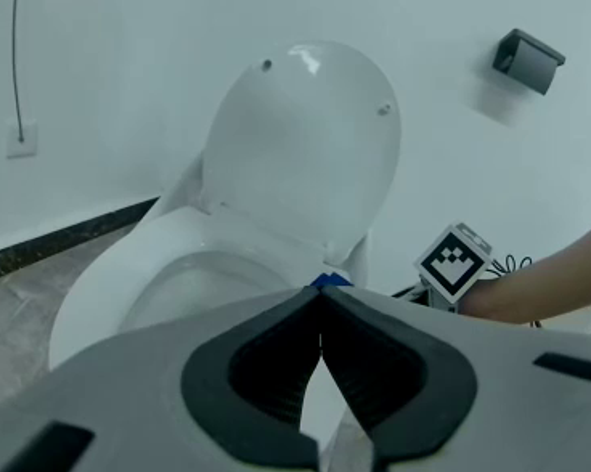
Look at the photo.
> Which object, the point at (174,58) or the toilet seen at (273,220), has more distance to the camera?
the point at (174,58)
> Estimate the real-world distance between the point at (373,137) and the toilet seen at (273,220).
256 millimeters
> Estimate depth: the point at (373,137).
413 millimeters
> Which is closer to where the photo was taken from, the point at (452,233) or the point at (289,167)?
the point at (452,233)
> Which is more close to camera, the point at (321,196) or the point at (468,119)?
the point at (321,196)
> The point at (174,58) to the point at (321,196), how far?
785 millimeters
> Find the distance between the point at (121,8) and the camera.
414 millimeters
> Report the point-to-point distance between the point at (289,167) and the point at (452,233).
312 millimeters
